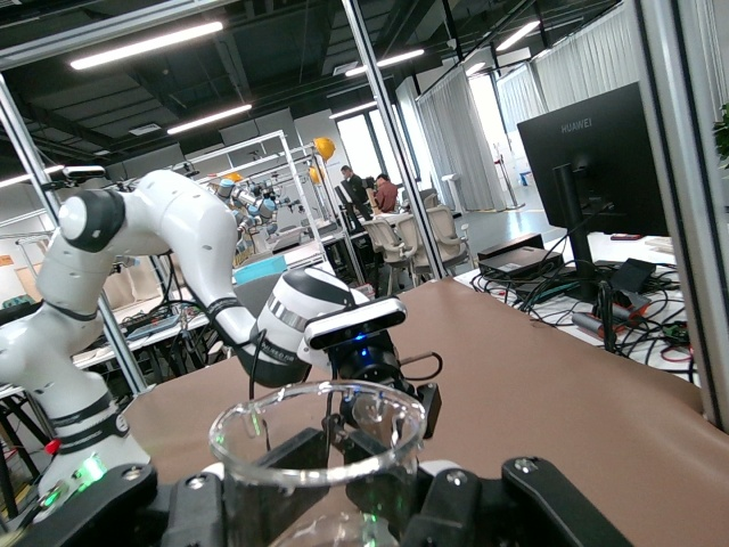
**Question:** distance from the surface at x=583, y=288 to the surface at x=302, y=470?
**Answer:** approx. 108.5 cm

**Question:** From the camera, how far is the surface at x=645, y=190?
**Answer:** approx. 89.6 cm

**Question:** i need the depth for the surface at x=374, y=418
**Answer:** approx. 13.9 cm

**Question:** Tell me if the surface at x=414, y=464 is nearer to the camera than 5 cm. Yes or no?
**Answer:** no

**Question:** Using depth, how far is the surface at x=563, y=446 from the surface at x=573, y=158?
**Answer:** approx. 72.5 cm

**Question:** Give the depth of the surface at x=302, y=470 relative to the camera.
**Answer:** approx. 12.5 cm

